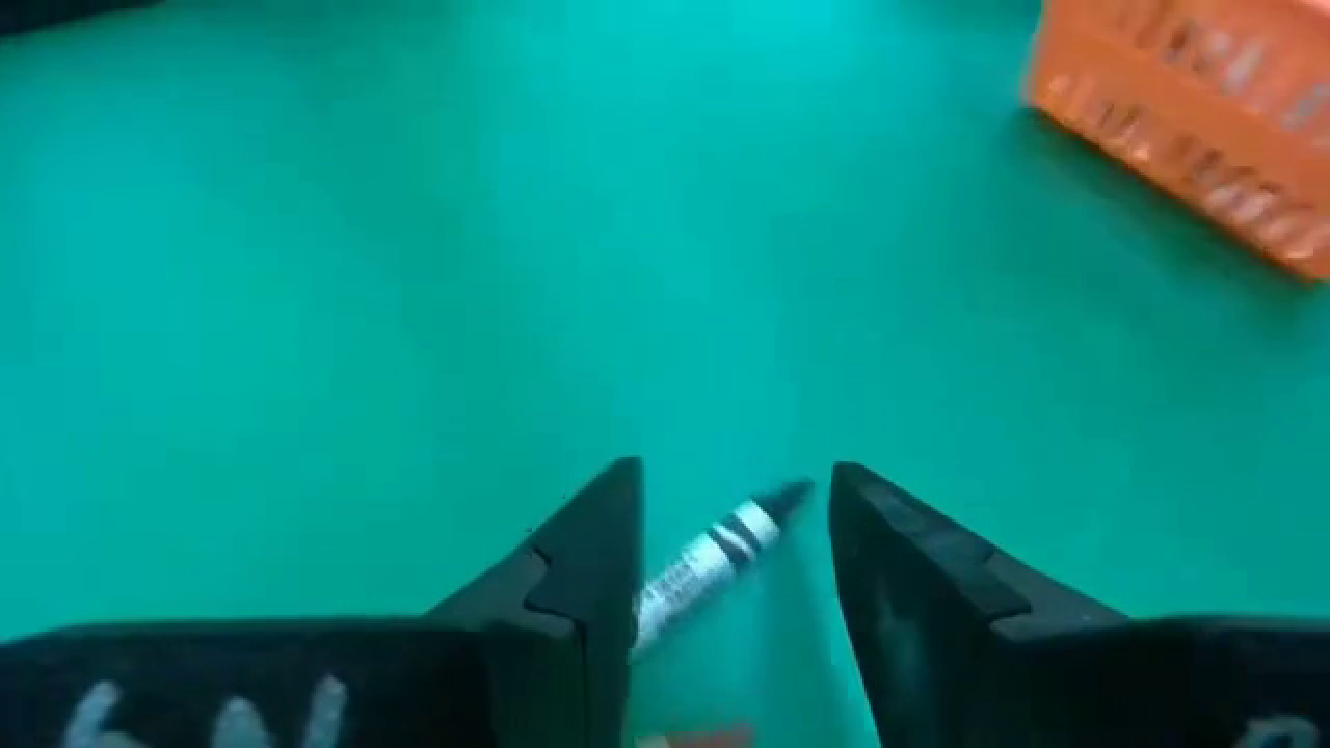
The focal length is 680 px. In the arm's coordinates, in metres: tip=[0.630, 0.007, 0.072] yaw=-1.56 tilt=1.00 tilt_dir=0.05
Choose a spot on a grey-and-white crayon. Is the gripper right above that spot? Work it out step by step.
Grey-and-white crayon: pixel (715, 559)
Where the gripper would land: (729, 537)
Gap right in the picture ~ -0.003 m
Gap up in the picture ~ -0.005 m
Picture right, in the arm's axes = (cos(yaw), sin(yaw)) = (cos(-1.56), sin(-1.56)) = (0.011, -1.000)
Picture up, in the arm's axes = (-sin(yaw), cos(yaw)) = (1.000, 0.011)
Move = gap right * picture right + gap up * picture up = -0.003 * (0.011, -1.000) + (-0.005) * (1.000, 0.011) = (-0.005, 0.003) m
Target = tip + move = (0.630, 0.007) + (-0.005, 0.003) = (0.625, 0.010) m
Distance to move = sqrt((-0.005)**2 + 0.003**2) = 0.006 m
Lined up (within 0.02 m)? 0.006 < 0.02, so yes
